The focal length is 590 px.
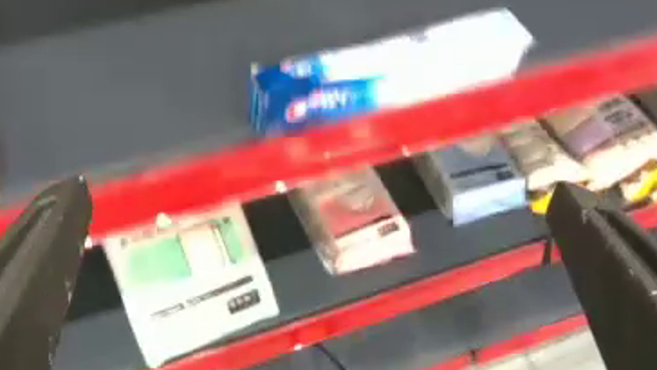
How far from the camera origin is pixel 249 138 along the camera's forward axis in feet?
1.302

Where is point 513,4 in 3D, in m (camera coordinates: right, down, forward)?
(0.143, -0.140, 0.490)

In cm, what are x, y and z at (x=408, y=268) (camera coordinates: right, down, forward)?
(10.4, 11.2, 80.3)

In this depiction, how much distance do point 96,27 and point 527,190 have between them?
647 millimetres

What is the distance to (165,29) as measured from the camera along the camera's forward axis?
44.4cm

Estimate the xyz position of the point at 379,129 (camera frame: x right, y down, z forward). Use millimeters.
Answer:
(35, -39, 430)

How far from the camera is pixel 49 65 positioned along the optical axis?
41.2 cm

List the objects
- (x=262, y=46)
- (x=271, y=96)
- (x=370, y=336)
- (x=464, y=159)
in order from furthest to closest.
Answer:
(x=370, y=336) > (x=464, y=159) > (x=262, y=46) > (x=271, y=96)

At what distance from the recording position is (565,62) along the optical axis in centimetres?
46.7

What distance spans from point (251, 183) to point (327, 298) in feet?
1.243

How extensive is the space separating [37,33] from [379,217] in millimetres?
484

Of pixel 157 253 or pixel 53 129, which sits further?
pixel 157 253

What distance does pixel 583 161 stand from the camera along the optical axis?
2.995ft

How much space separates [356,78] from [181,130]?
120mm

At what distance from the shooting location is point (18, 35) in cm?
42.6

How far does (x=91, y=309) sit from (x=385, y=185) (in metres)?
0.434

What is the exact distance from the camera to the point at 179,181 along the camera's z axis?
1.267 feet

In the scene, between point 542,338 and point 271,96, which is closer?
point 271,96

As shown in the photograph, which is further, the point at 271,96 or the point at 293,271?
the point at 293,271

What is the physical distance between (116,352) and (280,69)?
46.4 centimetres

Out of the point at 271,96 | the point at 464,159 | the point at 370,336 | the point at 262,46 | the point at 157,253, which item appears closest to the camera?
the point at 271,96

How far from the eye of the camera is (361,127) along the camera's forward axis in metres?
0.422

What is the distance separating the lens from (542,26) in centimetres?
48.0
